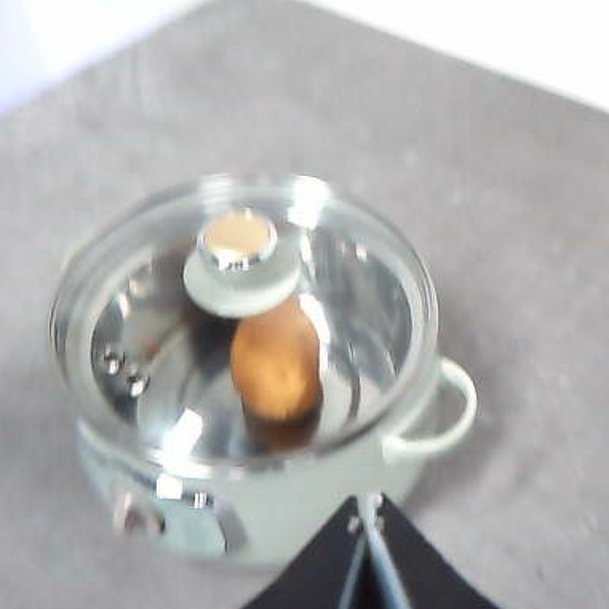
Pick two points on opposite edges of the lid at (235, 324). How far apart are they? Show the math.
Physical span ~ 23.5 cm
Opposite edges: (70, 389), (416, 255)
Span in the image = sqrt((416 - 70)**2 + (389 - 255)**2) = 371 px
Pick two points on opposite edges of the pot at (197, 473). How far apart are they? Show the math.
Physical span ~ 23.5 cm
Opposite edges: (78, 436), (434, 291)
Span in the image = sqrt((434 - 78)**2 + (436 - 291)**2) = 384 px
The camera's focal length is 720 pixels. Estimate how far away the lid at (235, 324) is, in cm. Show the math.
Depth = focal length * physical span / span in the image = 720 * 23.5 / 371 = 45.6 cm
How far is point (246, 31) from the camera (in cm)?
95.6
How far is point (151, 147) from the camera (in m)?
0.801
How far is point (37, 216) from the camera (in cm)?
73.3
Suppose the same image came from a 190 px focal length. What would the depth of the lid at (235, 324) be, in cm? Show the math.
Depth = focal length * physical span / span in the image = 190 * 23.5 / 371 = 12.0 cm
